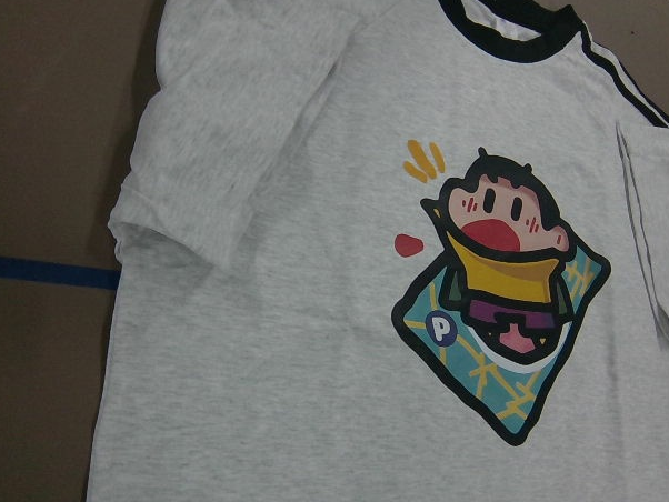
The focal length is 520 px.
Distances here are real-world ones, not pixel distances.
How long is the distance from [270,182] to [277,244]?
0.039 meters

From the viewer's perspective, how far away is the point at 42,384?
0.780 feet

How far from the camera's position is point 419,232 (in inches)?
14.05

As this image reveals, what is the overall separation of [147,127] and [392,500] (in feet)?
0.832

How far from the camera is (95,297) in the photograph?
25.6 centimetres

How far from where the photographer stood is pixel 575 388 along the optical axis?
39.5 cm

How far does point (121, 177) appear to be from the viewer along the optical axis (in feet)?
0.904

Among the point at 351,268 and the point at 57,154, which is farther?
the point at 351,268

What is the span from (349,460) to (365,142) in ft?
0.664

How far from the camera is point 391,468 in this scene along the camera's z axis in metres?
0.310

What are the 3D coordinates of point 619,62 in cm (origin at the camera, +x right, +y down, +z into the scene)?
(28.0, -18.5, 51.2)

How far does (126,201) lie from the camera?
25.4 cm

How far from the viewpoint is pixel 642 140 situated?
501mm

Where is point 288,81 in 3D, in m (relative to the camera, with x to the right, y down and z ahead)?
(-0.030, -0.109, 0.334)

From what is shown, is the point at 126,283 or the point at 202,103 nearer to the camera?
the point at 126,283

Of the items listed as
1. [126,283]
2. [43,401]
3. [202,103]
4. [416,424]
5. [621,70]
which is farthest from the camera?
[621,70]

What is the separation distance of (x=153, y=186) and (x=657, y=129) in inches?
19.21

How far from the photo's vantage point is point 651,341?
0.447 m

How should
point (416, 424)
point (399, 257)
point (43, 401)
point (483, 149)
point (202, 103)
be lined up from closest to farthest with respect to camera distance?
1. point (43, 401)
2. point (202, 103)
3. point (416, 424)
4. point (399, 257)
5. point (483, 149)

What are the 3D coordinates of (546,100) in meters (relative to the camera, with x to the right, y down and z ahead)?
(0.184, -0.131, 0.454)

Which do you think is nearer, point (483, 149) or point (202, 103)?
point (202, 103)

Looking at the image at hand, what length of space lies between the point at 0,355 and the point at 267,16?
253mm

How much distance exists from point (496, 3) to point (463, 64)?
0.268 feet
